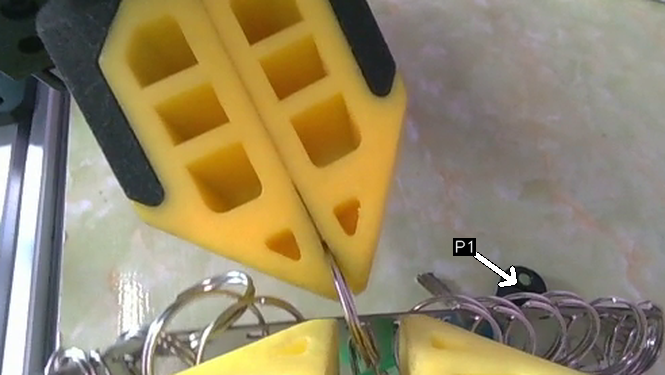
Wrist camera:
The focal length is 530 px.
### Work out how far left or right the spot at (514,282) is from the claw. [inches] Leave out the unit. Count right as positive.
2.8

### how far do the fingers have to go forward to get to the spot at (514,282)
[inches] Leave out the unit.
4.9

